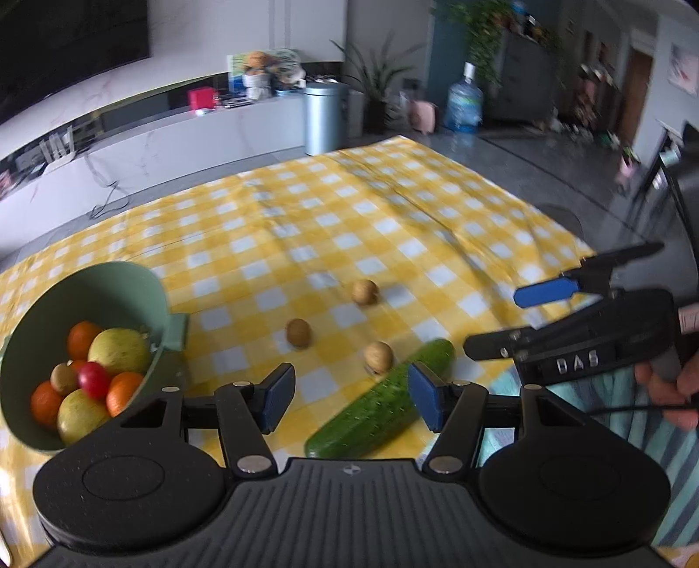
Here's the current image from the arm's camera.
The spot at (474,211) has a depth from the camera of 49 centimeters.
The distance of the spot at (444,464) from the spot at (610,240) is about 188 centimeters.
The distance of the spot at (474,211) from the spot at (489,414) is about 46 centimeters.
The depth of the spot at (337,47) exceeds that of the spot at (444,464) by 160 centimeters.
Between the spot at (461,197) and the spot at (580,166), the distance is 261 centimeters.
